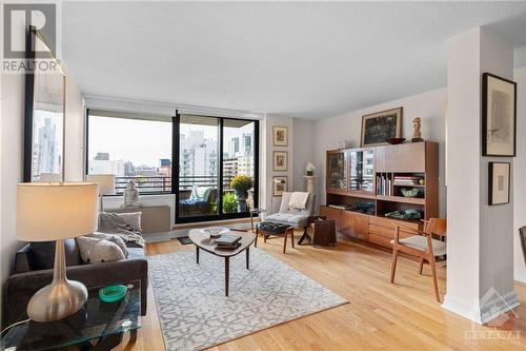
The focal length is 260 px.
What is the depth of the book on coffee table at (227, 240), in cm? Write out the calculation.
Edge pixels: (214, 240), (239, 241)
Actual span: about 28.7 cm
Span in pixels = sqrt((239 - 214)^2 + (241 - 240)^2) = 25 px
Distance from the camera = focal length * actual span / span in pixels = 260 * 28.7 / 25 = 298.5 cm
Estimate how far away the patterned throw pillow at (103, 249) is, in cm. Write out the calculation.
Edge pixels: (80, 254), (124, 254)
Actual span: about 34.1 cm
Span in pixels = 124 - 80 = 44 px
Distance from the camera = focal length * actual span / span in pixels = 260 * 34.1 / 44 = 201.5 cm
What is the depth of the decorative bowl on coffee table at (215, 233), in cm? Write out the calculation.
Edge pixels: (201, 231), (230, 229)
Actual span: about 37.3 cm
Span in pixels = sqrt((230 - 201)^2 + (231 - 229)^2) = 29 px
Distance from the camera = focal length * actual span / span in pixels = 260 * 37.3 / 29 = 334.4 cm
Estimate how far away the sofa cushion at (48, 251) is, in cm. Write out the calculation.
Edge pixels: (31, 257), (79, 252)
Actual span: about 33.9 cm
Span in pixels = sqrt((79 - 31)^2 + (257 - 252)^2) = 48 px
Distance from the camera = focal length * actual span / span in pixels = 260 * 33.9 / 48 = 183.6 cm
